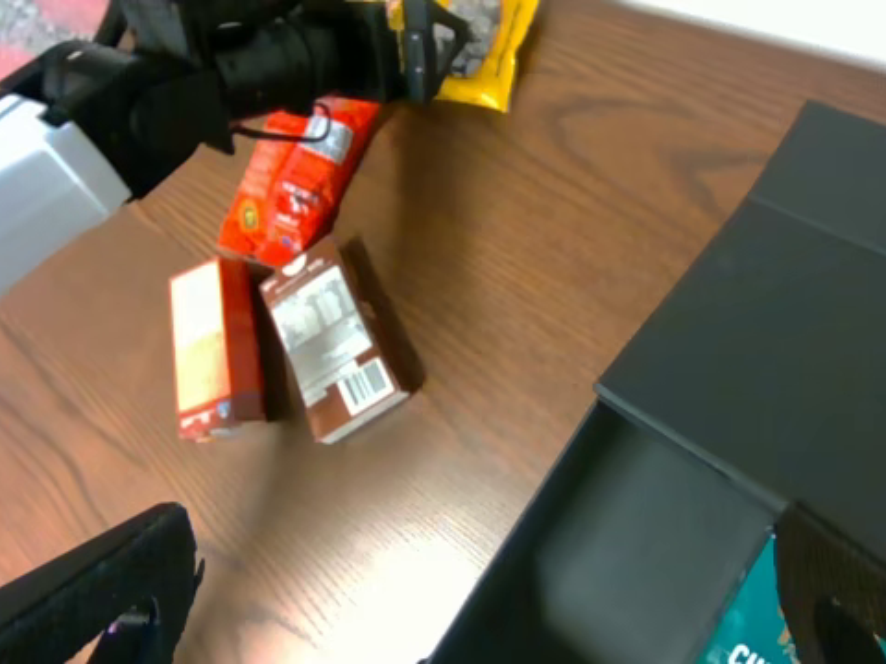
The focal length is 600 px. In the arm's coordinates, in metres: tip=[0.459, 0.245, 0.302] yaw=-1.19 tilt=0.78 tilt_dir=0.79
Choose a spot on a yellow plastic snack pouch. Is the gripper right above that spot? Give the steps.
Yellow plastic snack pouch: pixel (478, 82)
Spot straight below the gripper: (658, 512)
Error right in the image: about -0.110 m
Error up in the image: about 0.323 m
Image right, in the arm's axes = (cos(yaw), sin(yaw)) = (cos(-1.19), sin(-1.19)) = (0.372, -0.928)
Image up, in the arm's axes = (-sin(yaw), cos(yaw)) = (0.928, 0.372)
Move = error right * image right + error up * image up = -0.110 * (0.372, -0.928) + 0.323 * (0.928, 0.372) = (0.259, 0.222) m
New position = tip + move = (0.459, 0.245) + (0.259, 0.222) = (0.718, 0.467) m
Distance to move = sqrt(0.259^2 + 0.222^2) = 0.341 m
Lined up (within 0.02 m)? 0.341 >= 0.02, so no
